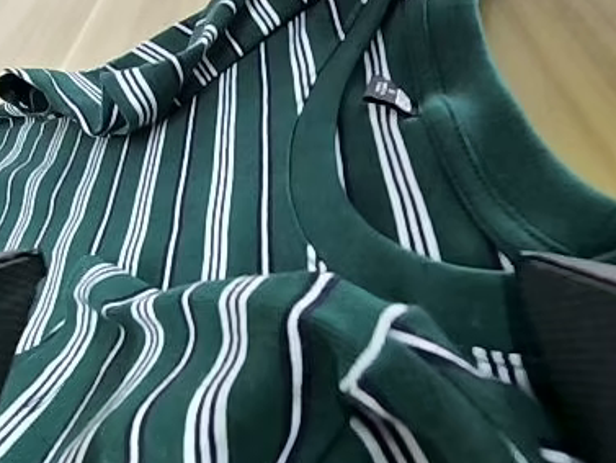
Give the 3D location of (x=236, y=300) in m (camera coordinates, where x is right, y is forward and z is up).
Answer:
(-0.017, 0.117, -0.016)

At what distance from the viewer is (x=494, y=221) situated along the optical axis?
0.123 metres

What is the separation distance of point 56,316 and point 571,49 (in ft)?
0.600

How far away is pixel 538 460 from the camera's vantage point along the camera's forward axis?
8.9 centimetres

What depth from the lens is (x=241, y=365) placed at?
0.108m

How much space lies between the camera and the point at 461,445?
0.299 feet

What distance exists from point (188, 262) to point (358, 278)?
6.0 cm

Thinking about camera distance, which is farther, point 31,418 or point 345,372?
point 31,418

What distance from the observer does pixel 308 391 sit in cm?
10.1

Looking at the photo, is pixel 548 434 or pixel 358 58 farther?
pixel 358 58

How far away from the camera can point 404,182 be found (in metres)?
0.140

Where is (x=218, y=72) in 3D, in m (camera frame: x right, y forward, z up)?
(-0.042, 0.223, 0.074)

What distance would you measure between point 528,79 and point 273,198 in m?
0.084

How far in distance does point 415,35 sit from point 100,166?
146mm

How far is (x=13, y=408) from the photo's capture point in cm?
14.4

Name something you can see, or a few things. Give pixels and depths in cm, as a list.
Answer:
- collar (392, 190): 14.0 cm
- folded sleeve (115, 90): 21.4 cm

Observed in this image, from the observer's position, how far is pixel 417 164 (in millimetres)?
142
